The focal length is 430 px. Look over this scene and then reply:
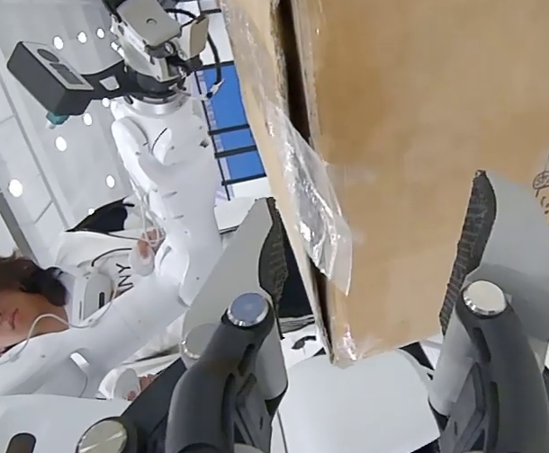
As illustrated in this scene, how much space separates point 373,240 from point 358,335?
7.1 cm

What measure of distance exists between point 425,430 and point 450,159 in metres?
0.42

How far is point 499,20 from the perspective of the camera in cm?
11.9

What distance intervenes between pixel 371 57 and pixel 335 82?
13 millimetres

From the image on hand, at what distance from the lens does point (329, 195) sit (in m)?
0.16

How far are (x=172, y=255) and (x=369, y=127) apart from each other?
26.28 inches

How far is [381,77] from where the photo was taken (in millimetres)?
128

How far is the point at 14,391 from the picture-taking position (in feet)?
2.22

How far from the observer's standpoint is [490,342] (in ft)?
0.23

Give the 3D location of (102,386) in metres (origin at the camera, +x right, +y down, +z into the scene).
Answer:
(-0.272, 0.253, 0.768)

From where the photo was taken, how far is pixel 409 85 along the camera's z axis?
0.430ft

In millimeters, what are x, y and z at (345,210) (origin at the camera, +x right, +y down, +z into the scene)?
(24, -6, 163)

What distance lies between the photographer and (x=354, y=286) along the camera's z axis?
0.20 metres

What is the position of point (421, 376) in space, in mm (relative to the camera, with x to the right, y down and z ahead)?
(179, 194, 539)

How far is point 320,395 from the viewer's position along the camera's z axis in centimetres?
52.3

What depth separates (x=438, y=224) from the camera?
17.8 cm
